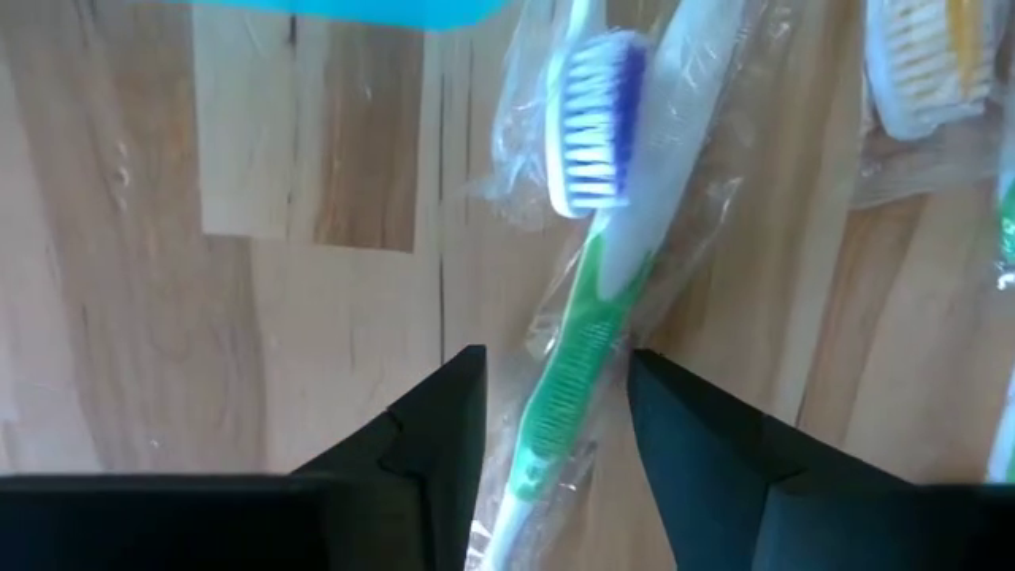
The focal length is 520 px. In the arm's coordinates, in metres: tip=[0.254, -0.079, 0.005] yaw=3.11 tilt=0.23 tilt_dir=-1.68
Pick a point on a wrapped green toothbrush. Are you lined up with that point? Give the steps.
Wrapped green toothbrush: pixel (579, 343)
Going straight down, the gripper lands at: (558, 379)
Gap right in the image ≈ 0.005 m
Gap up in the image ≈ 0.008 m
Image right, in the arm's axes = (cos(yaw), sin(yaw)) = (cos(3.11), sin(3.11)) = (-1.000, 0.032)
Image up, in the arm's axes = (-sin(yaw), cos(yaw)) = (-0.032, -1.000)
Move = gap right · image right + gap up · image up = 0.005 · (-1.000, 0.032) + 0.008 · (-0.032, -1.000) = (-0.005, -0.008) m
Target = tip + move = (0.254, -0.079) + (-0.005, -0.008) = (0.249, -0.087) m
Distance to move = √((-0.005)² + (-0.008)²) = 0.009 m
Lined up (within 0.02 m)? 0.009 < 0.02, so yes
